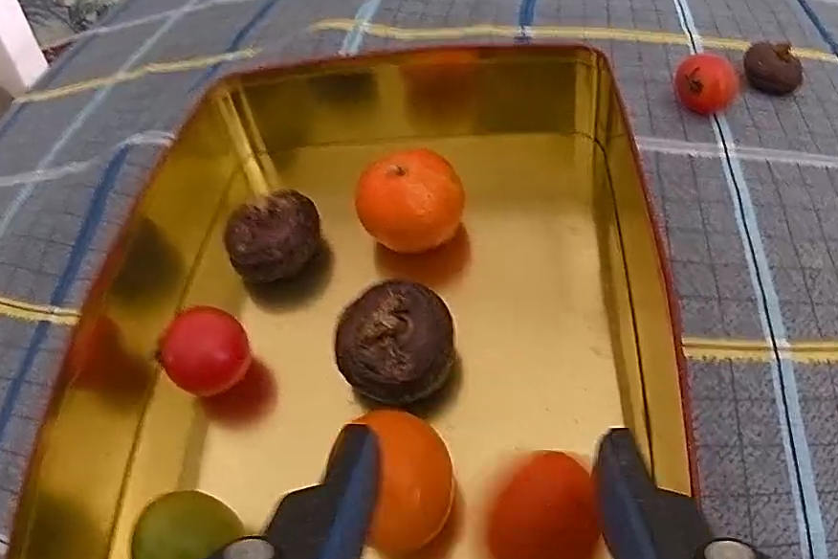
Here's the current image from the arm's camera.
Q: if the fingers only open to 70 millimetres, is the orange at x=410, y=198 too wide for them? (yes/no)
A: no
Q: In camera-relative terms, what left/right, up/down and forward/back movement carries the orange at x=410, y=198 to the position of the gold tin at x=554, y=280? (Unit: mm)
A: 52 millimetres right / 29 millimetres down / 11 millimetres forward
